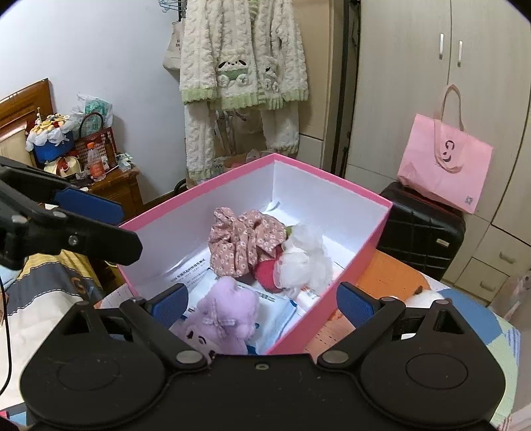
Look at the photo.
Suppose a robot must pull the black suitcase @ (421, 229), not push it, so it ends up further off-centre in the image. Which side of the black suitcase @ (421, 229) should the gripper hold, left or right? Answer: Right
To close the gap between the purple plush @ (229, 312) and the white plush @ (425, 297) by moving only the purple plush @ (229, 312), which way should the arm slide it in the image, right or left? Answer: Right
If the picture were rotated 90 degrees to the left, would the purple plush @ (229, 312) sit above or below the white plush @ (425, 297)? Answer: Below
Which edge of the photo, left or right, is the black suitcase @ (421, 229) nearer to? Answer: Right
